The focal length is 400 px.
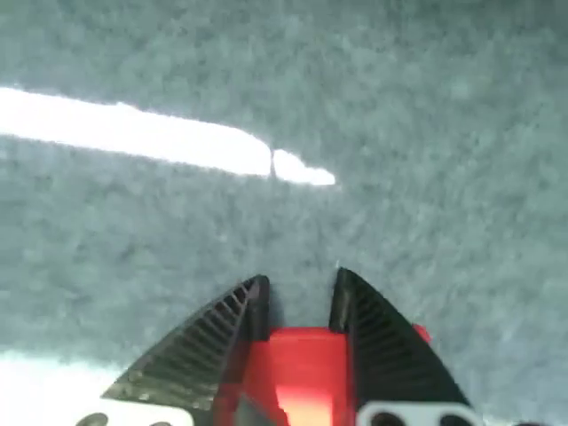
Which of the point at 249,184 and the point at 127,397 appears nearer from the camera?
the point at 127,397

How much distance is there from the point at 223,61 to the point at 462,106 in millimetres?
73

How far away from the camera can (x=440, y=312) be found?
4.82 inches

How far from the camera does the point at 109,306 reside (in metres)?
0.119

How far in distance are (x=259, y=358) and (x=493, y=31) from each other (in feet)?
0.386

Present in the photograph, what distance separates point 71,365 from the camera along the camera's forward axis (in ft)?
0.393

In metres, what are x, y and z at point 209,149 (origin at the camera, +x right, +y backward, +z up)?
(-0.025, -0.119, 0.019)

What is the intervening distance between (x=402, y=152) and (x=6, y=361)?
0.134 m

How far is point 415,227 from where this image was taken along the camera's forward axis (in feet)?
0.397

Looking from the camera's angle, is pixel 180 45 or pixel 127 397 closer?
pixel 127 397

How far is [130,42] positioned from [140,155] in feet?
0.109

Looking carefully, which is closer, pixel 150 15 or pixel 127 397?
pixel 127 397

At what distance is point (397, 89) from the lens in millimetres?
120

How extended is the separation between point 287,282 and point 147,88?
7.1 centimetres

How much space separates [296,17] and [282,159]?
0.138 ft

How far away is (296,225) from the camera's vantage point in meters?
0.120

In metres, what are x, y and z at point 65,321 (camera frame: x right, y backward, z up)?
(-0.068, -0.119, -0.032)

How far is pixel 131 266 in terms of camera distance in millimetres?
119

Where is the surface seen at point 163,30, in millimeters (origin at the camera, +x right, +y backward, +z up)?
(-38, -118, 53)

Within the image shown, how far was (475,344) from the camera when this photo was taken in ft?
0.405

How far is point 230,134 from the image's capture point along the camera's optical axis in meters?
0.119
